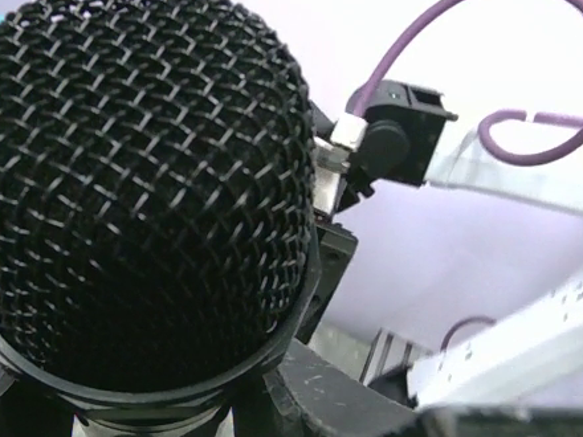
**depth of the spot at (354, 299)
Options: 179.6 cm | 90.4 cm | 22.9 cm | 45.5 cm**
90.4 cm

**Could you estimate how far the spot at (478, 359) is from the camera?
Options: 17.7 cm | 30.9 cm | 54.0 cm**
54.0 cm

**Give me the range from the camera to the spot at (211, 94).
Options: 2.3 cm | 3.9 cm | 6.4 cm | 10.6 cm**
6.4 cm

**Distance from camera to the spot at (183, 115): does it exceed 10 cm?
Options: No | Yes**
No

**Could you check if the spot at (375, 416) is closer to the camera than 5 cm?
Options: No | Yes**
No

